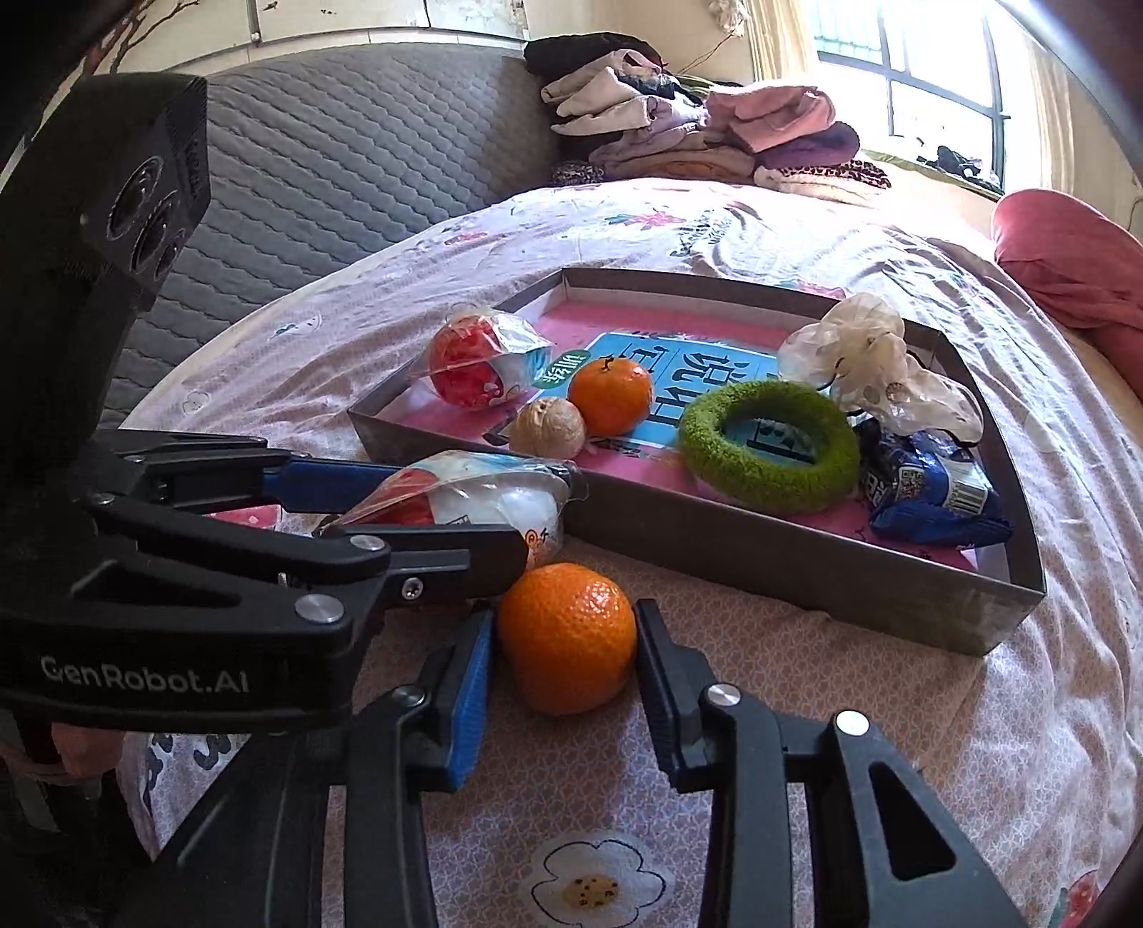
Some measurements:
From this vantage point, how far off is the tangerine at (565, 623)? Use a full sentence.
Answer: The camera depth at the tangerine at (565, 623) is 0.098 metres.
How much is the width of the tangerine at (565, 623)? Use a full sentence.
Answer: The width across the tangerine at (565, 623) works out to 0.033 metres.
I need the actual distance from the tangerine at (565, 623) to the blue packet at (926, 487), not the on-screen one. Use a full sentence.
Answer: distance from the tangerine at (565, 623) to the blue packet at (926, 487) is roughly 0.130 metres
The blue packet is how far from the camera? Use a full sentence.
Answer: The camera is separated from the blue packet by 0.114 metres.
